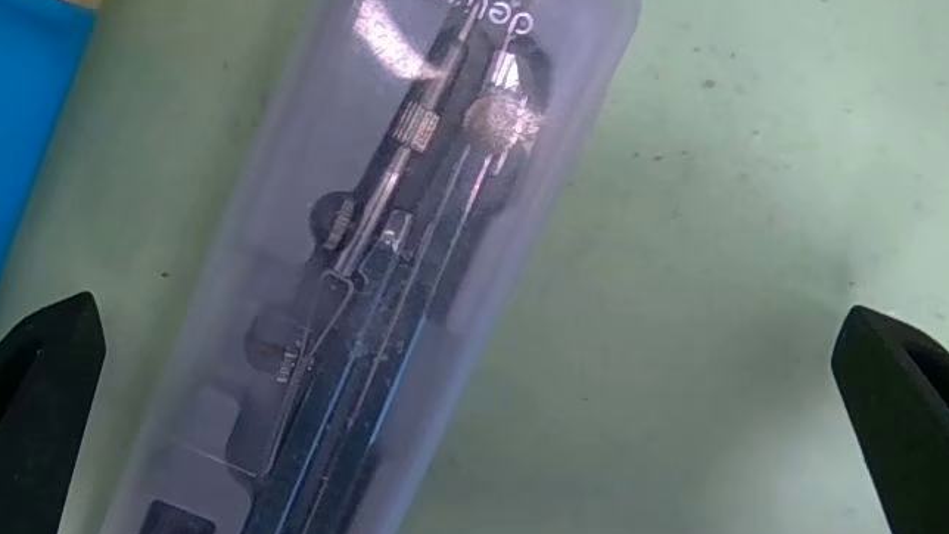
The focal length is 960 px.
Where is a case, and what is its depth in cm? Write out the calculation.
Pixel: (431, 111)
Edges: (195, 300), (449, 410)
Apparent span = √((449 − 195)² + (410 − 300)²) = 277 px
True span ≈ 3.8 cm
Depth = focal length × true span / apparent span = 960 × 3.8 / 277 = 13.2 cm
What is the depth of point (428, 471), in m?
0.139
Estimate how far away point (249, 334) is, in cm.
13.0
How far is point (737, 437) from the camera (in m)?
0.139
